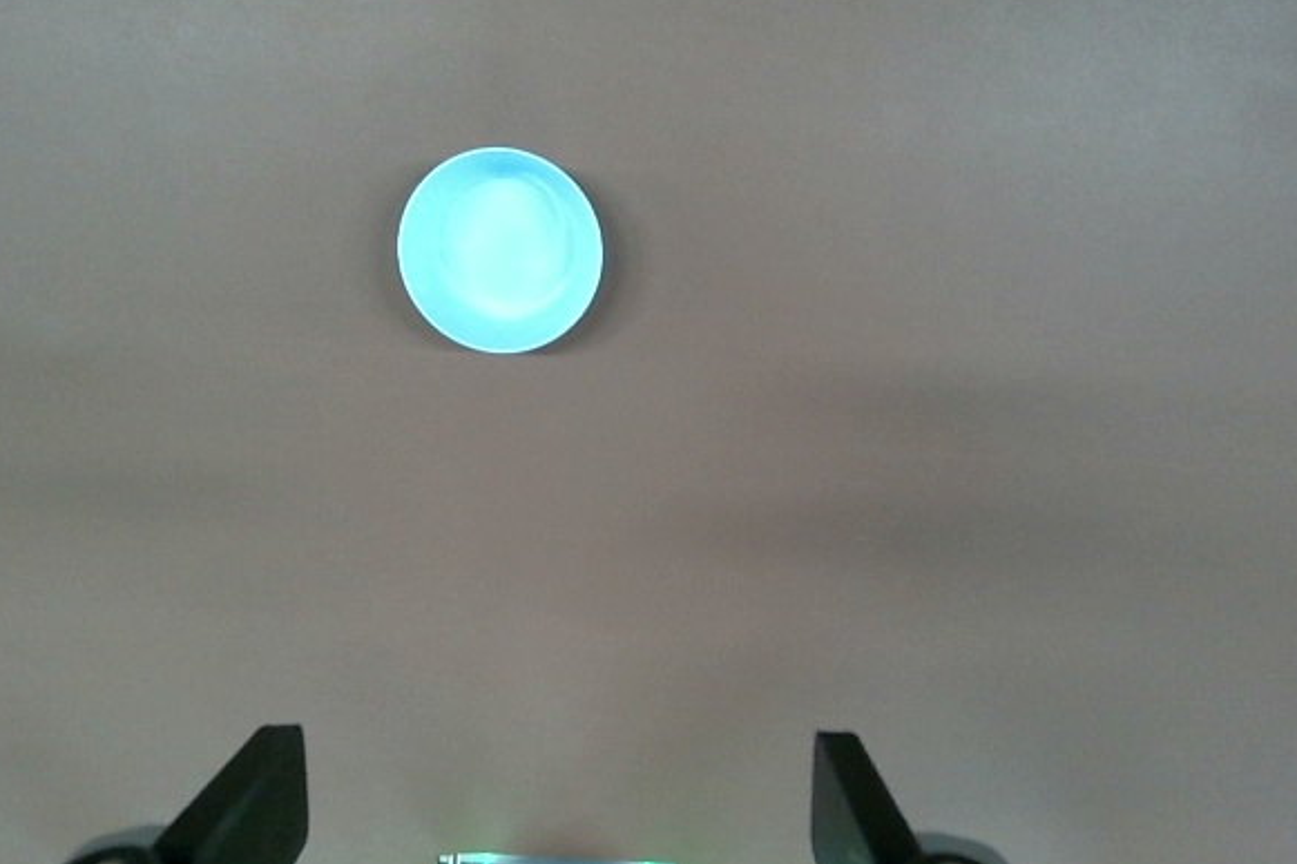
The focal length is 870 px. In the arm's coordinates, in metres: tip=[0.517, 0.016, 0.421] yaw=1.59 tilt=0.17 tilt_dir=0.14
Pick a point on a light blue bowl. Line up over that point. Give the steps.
Light blue bowl: at (501, 244)
Where the gripper would land: (586, 343)
Offset right in the picture ≈ -0.053 m
Offset up in the picture ≈ 0.066 m
Picture right, in the arm's axes = (cos(yaw), sin(yaw)) = (cos(1.59), sin(1.59)) = (-0.019, 1.000)
Picture up, in the arm's axes = (-sin(yaw), cos(yaw)) = (-1.000, -0.019)
Move = offset right × picture right + offset up × picture up = -0.053 × (-0.019, 1.000) + 0.066 × (-1.000, -0.019) = (-0.065, -0.054) m
Goal = tip + move = (0.517, 0.016) + (-0.065, -0.054) = (0.452, -0.038) m
Length of the move = √((-0.065)² + (-0.054)²) = 0.085 m
Lined up before the move (within 0.02 m)? 0.085 ≥ 0.02, so no
